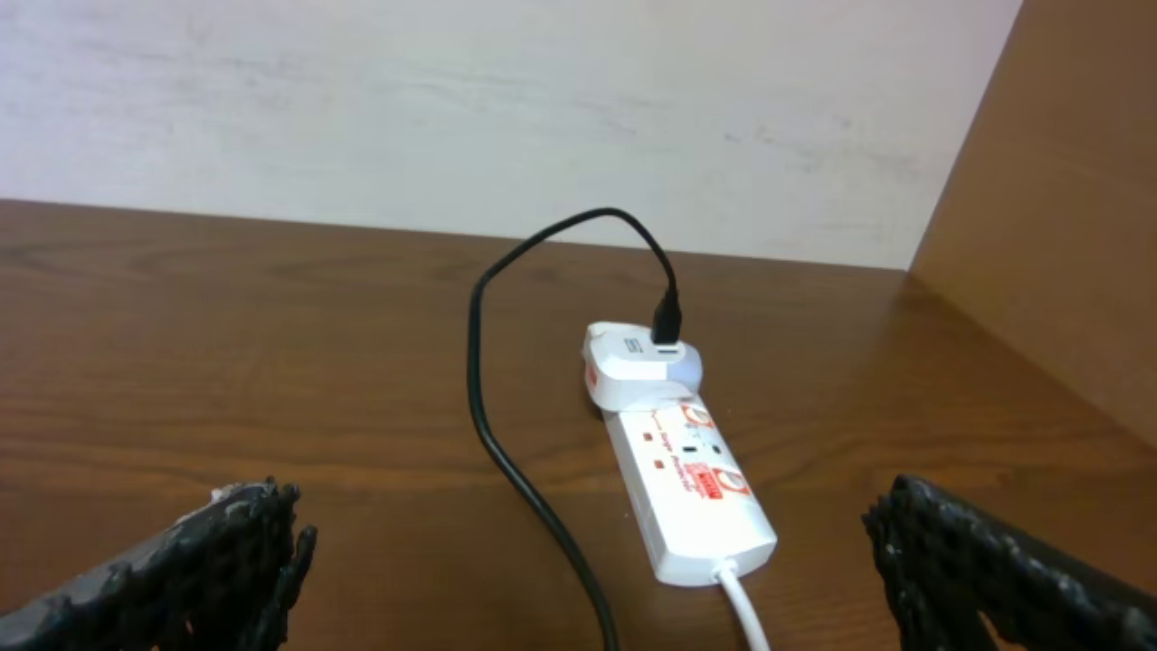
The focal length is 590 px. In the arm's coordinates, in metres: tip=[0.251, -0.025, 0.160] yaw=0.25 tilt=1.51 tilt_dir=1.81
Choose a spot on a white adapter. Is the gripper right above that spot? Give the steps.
White adapter: at (709, 534)
Where the gripper would land: below the picture
Error right in the picture: about 0.084 m
Error up in the picture: about 0.134 m
Picture right, in the arm's axes = (cos(yaw), sin(yaw)) = (cos(0.25), sin(0.25)) = (0.969, 0.247)
Picture up, in the arm's axes = (-sin(yaw), cos(yaw)) = (-0.247, 0.969)
Move = error right * picture right + error up * picture up = 0.084 * (0.969, 0.247) + 0.134 * (-0.247, 0.969) = (0.048, 0.151) m
Target = tip + move = (0.251, -0.025) + (0.048, 0.151) = (0.299, 0.126) m
Distance to move = sqrt(0.048^2 + 0.151^2) = 0.158 m
Lined up (within 0.02 m)? 0.158 >= 0.02, so no
